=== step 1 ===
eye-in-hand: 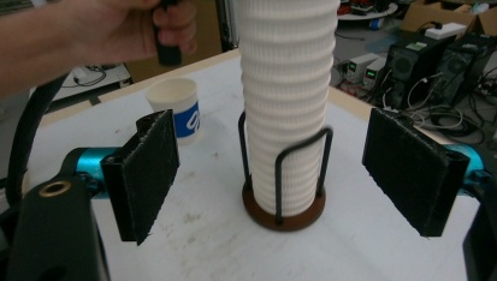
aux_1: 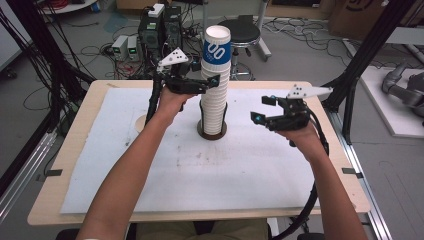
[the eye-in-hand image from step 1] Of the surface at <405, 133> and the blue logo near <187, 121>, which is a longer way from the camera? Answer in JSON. {"answer": "blue logo near <187, 121>"}
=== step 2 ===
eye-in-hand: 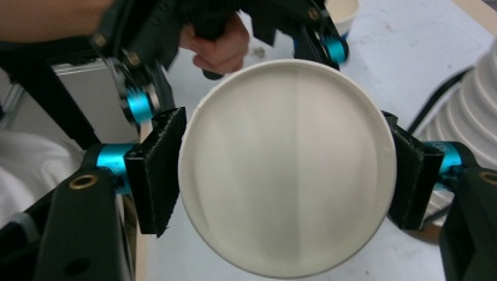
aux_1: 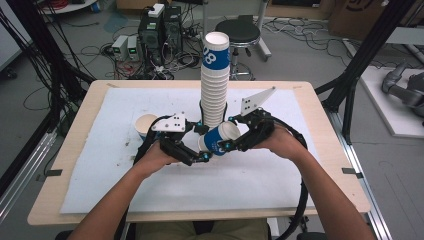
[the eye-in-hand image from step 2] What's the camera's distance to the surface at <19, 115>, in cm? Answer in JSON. {"answer_cm": 123.5}
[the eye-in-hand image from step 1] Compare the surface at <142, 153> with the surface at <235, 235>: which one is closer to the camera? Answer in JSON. {"answer": "surface at <142, 153>"}
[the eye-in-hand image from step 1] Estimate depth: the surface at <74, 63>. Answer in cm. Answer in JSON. {"answer_cm": 24.7}
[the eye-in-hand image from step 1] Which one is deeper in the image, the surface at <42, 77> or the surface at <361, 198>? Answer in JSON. {"answer": "surface at <361, 198>"}
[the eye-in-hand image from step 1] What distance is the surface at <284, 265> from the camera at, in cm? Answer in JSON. {"answer_cm": 27.8}
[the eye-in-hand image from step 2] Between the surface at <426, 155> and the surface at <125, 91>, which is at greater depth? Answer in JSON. {"answer": "surface at <125, 91>"}
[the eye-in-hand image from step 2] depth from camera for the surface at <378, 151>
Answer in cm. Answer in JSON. {"answer_cm": 7.7}
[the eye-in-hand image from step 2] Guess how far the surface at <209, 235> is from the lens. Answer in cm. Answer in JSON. {"answer_cm": 8.4}
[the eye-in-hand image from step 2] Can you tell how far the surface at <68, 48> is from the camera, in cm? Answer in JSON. {"answer_cm": 38.1}
